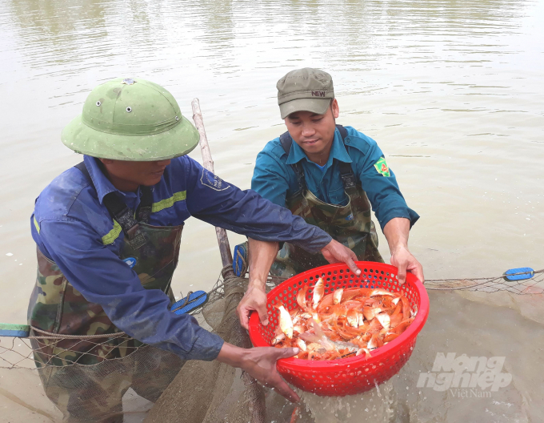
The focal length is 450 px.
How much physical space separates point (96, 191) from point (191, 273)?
3003mm

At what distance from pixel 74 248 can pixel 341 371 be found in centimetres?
134

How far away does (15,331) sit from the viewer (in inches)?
96.3

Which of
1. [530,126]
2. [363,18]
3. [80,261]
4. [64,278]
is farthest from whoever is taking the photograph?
[363,18]

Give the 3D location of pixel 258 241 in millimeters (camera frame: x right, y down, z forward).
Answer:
(-93, 200, 3016)

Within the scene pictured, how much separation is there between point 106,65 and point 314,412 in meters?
11.4

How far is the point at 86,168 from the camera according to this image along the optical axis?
2.24 metres

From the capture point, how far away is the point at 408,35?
1471 cm

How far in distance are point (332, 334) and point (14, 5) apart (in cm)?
2541

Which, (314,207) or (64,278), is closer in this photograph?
(64,278)

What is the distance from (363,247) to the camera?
367 centimetres

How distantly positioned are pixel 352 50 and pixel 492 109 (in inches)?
229

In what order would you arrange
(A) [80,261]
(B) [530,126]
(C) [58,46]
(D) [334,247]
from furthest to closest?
(C) [58,46] → (B) [530,126] → (D) [334,247] → (A) [80,261]

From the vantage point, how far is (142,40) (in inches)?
604

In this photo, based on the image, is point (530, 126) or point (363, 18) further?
point (363, 18)

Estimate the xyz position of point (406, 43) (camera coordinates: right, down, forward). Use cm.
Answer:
(404, -503, 1359)

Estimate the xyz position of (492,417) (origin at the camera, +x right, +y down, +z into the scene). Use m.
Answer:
(1.43, 1.34, 2.95)

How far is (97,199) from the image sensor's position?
2207 mm

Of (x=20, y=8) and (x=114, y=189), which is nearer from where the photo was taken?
(x=114, y=189)

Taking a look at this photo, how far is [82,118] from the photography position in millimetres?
2109

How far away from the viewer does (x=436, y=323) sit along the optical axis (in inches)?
151

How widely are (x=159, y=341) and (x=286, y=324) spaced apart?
2.88 ft

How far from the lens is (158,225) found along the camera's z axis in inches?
102
